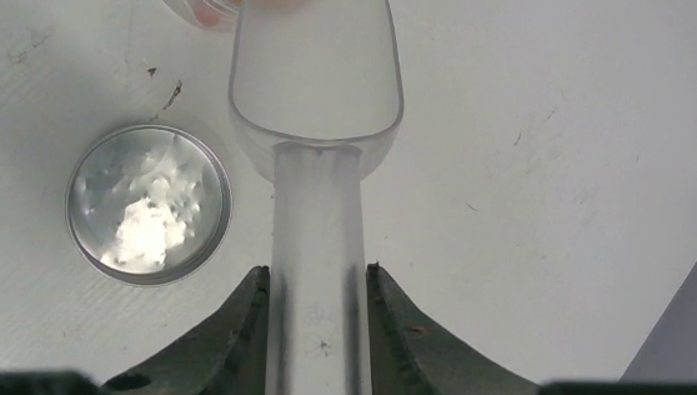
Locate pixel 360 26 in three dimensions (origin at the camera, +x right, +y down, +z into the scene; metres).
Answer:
(0.004, -0.061, 0.196)

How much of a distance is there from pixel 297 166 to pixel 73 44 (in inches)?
6.82

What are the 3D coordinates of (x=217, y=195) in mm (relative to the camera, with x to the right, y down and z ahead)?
(-76, -1, 310)

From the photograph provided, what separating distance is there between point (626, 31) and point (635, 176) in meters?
0.13

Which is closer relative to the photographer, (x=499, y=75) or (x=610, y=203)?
(x=499, y=75)

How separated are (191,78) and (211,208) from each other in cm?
7.4

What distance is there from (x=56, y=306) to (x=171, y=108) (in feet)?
0.40

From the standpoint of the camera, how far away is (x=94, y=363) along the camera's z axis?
11.41 inches

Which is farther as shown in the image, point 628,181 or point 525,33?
point 628,181

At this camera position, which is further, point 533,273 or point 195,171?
point 533,273

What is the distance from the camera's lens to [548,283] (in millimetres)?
482

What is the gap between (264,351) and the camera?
10.6 centimetres

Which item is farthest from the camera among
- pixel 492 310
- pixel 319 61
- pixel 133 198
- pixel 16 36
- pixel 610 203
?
pixel 610 203

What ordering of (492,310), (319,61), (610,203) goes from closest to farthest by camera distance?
1. (319,61)
2. (492,310)
3. (610,203)

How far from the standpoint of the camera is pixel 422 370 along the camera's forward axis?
0.08 metres

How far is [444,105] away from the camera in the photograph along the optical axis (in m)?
0.39

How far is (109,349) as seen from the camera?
0.962ft

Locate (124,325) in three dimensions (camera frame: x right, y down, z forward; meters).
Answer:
(-0.127, 0.072, 0.296)

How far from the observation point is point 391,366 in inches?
3.23

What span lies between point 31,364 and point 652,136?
54.2 cm

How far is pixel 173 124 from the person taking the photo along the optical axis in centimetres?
29.5

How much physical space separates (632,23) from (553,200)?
0.17 metres

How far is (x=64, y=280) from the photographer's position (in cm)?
27.7
